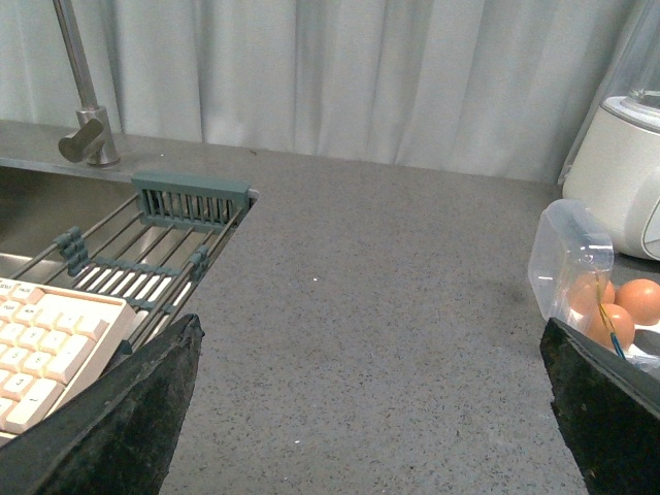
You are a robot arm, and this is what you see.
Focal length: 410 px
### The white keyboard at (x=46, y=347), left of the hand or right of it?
Left!

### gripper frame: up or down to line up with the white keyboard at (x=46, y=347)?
The gripper should go down.

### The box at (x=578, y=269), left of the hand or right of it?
Right!

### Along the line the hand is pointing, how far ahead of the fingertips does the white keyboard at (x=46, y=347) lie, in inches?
Something like 6.0 inches.

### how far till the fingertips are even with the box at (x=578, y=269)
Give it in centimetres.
The box at (x=578, y=269): 18.2 centimetres.

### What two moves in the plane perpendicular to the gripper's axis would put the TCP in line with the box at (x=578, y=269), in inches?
The gripper should go 7.0 inches to the right and 3.8 inches down.

